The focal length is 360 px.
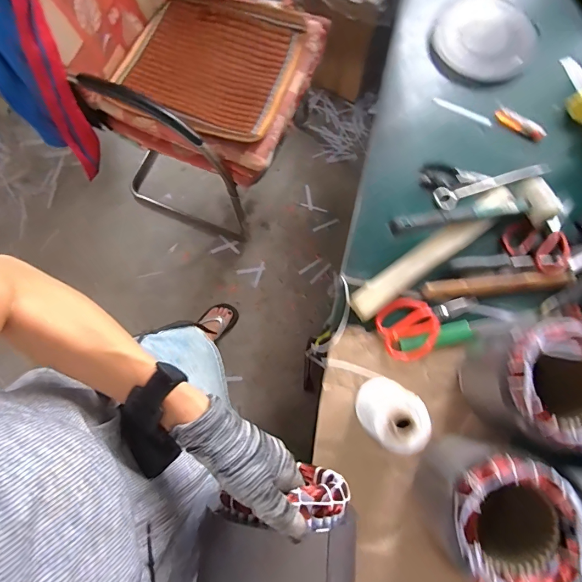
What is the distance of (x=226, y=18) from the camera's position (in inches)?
38.17

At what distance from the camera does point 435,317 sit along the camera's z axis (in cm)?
58.6

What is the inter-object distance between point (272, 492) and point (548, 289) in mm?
550

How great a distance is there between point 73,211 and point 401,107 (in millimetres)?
1270

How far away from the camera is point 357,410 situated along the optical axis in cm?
56.9

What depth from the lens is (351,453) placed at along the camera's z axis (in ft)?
1.83

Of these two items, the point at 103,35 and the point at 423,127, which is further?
the point at 103,35

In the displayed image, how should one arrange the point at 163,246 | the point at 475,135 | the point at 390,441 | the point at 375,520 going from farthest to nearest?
the point at 163,246 → the point at 475,135 → the point at 375,520 → the point at 390,441

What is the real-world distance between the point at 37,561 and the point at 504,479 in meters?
0.43

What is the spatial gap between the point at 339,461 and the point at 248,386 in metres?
0.77

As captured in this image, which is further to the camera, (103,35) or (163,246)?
(163,246)

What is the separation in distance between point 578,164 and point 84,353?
843 millimetres

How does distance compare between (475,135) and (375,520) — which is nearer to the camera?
(375,520)

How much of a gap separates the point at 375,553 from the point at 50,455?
51.2 centimetres

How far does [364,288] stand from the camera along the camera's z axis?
589 millimetres

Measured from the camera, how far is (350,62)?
130.7cm

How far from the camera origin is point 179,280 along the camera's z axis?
53.85 inches

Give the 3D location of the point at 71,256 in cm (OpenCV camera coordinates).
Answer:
(-81.9, -13.0, 136.2)

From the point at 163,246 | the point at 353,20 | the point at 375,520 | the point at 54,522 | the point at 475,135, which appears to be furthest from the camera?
the point at 163,246

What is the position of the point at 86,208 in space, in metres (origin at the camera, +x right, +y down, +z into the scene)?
(-0.793, -0.318, 1.414)

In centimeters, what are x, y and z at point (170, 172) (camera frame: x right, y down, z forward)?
(-47.1, -46.2, 142.4)

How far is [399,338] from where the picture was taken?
0.58 metres

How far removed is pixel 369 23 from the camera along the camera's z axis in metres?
1.14
